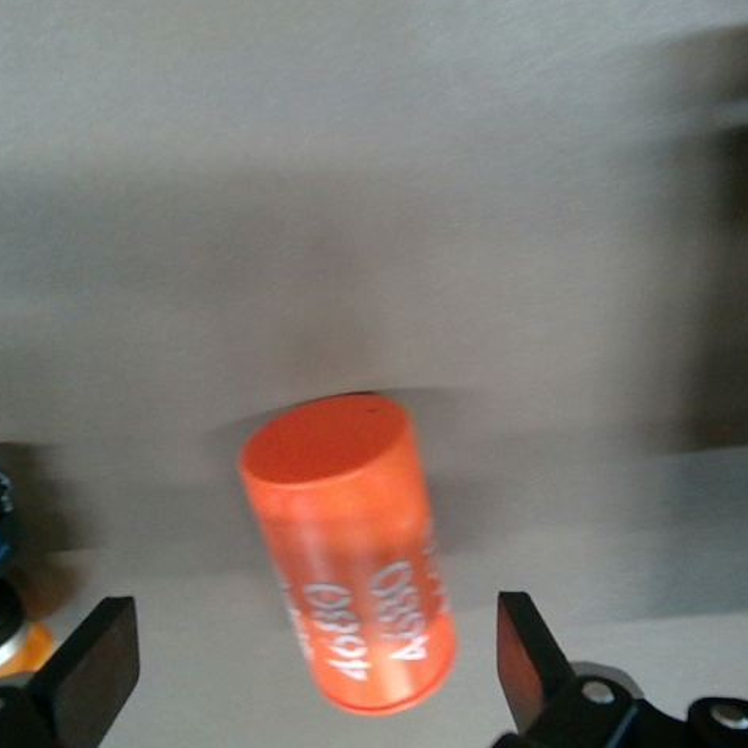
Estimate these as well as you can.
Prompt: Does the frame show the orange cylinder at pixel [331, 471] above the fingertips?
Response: yes

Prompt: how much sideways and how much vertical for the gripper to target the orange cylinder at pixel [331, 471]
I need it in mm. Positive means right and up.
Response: (4, 41)

